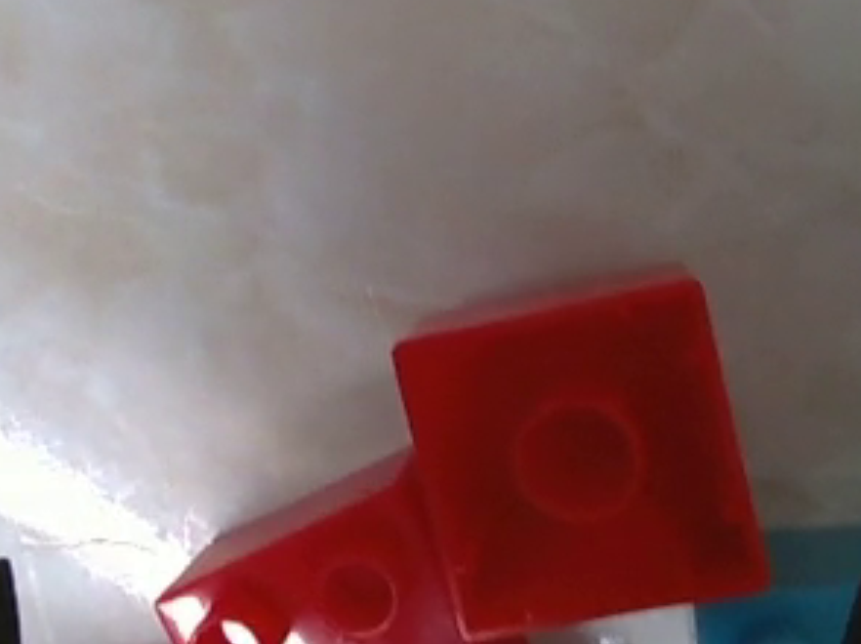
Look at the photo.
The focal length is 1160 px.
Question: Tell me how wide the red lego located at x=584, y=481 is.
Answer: 0.032 m

